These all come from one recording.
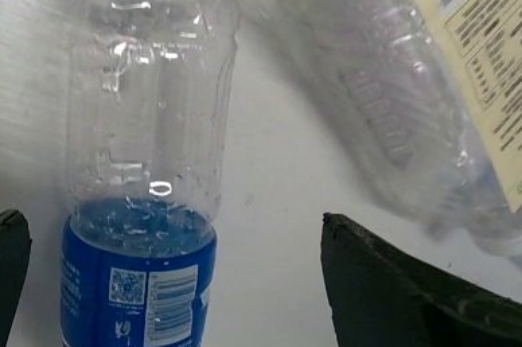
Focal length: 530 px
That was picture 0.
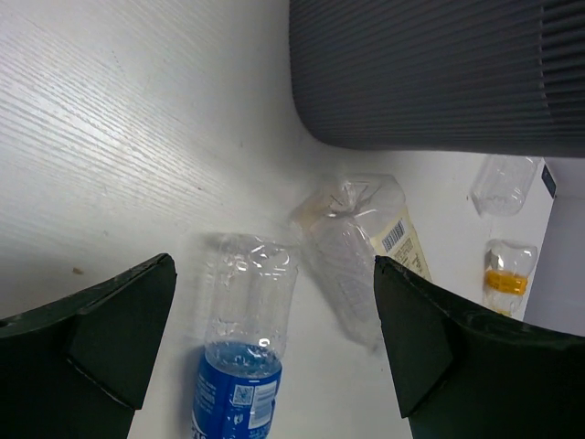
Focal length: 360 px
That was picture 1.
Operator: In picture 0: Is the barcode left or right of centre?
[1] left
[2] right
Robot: 1
